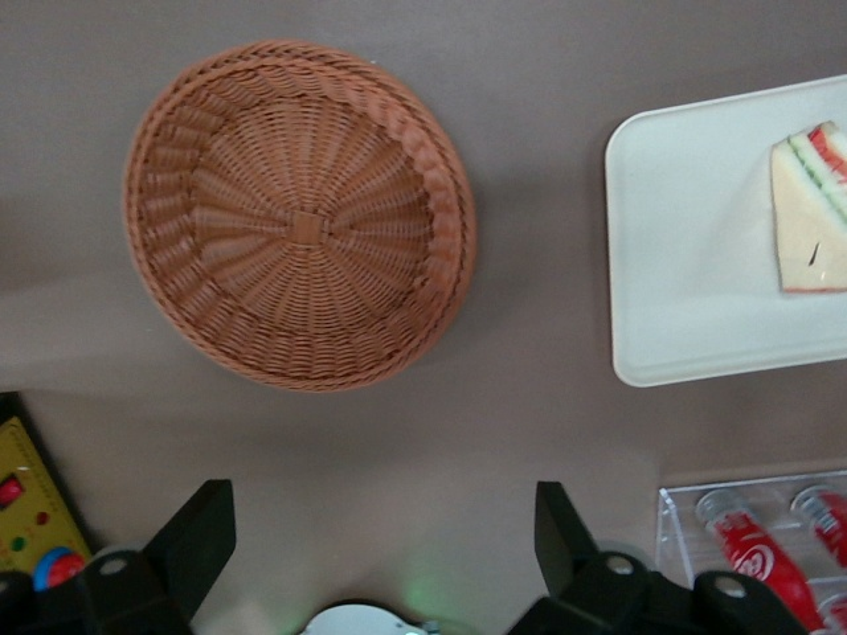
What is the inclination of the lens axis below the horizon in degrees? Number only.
67
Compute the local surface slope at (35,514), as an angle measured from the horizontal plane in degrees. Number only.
90
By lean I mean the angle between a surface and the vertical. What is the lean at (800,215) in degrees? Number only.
9
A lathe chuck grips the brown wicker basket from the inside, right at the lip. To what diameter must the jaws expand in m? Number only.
0.274
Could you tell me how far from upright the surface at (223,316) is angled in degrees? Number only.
32
